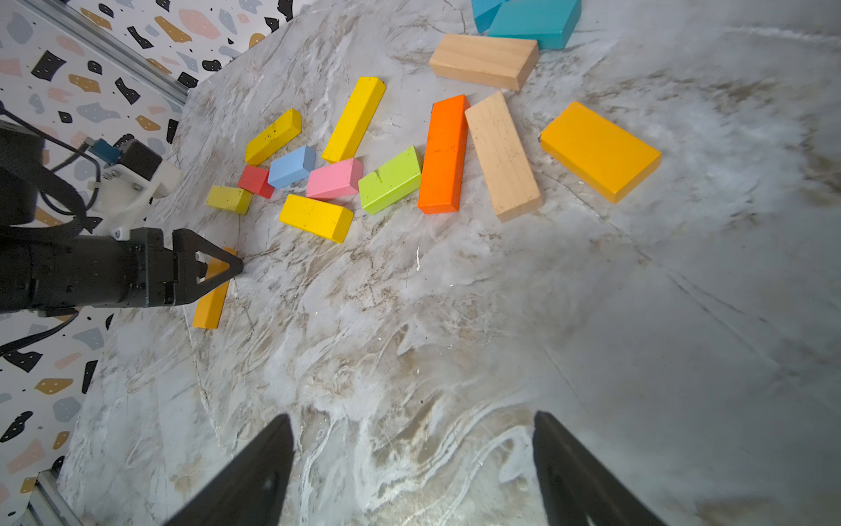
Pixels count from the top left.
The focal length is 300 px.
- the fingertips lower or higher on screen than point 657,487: Higher
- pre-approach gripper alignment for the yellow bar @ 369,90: Left by 5 centimeters and up by 10 centimeters
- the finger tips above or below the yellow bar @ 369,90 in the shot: Below
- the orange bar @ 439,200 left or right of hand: Right
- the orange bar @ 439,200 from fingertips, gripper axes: Right by 2 centimeters, up by 3 centimeters and forward by 15 centimeters
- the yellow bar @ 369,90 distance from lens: 30 centimeters
